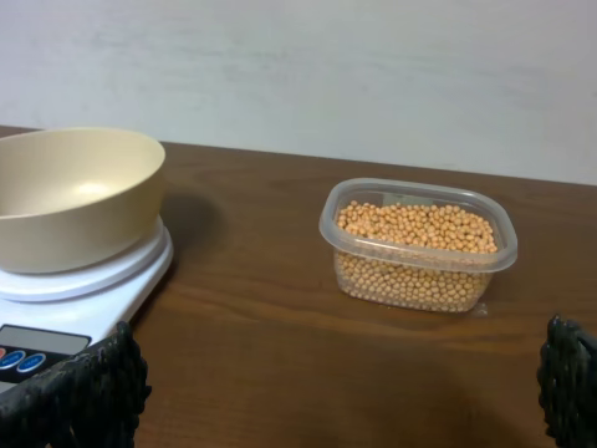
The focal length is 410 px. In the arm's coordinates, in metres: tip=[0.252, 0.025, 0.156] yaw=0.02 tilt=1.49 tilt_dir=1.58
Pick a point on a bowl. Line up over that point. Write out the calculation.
Bowl: pixel (52, 193)
Going straight down, the gripper lands: below the picture
Gap right in the picture ≈ -0.266 m
Gap up in the picture ≈ 0.281 m
Picture right, in the arm's axes = (cos(yaw), sin(yaw)) = (cos(0.02), sin(0.02)) = (1.000, 0.020)
Picture up, in the arm's axes = (-sin(yaw), cos(yaw)) = (-0.020, 1.000)
Move = gap right × picture right + gap up × picture up = -0.266 × (1.000, 0.020) + 0.281 × (-0.020, 1.000) = (-0.272, 0.276) m
New position = tip + move = (0.252, 0.025) + (-0.272, 0.276) = (-0.020, 0.301) m
Distance to move = √((-0.272)² + 0.276²) = 0.388 m
Lined up before moving (within 0.02 m)? 0.388 ≥ 0.02, so no
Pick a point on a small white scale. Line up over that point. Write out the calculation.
Small white scale: pixel (21, 321)
Going straight down, the gripper lands: below the picture
Gap right in the picture ≈ -0.223 m
Gap up in the picture ≈ 0.153 m
Picture right, in the arm's axes = (cos(yaw), sin(yaw)) = (cos(0.02), sin(0.02)) = (1.000, 0.020)
Picture up, in the arm's axes = (-sin(yaw), cos(yaw)) = (-0.020, 1.000)
Move = gap right × picture right + gap up × picture up = -0.223 × (1.000, 0.020) + 0.153 × (-0.020, 1.000) = (-0.226, 0.149) m
New position = tip + move = (0.252, 0.025) + (-0.226, 0.149) = (0.026, 0.174) m
Distance to move = √((-0.226)² + 0.149²) = 0.271 m
Lined up before moving (within 0.02 m)? 0.271 ≥ 0.02, so no
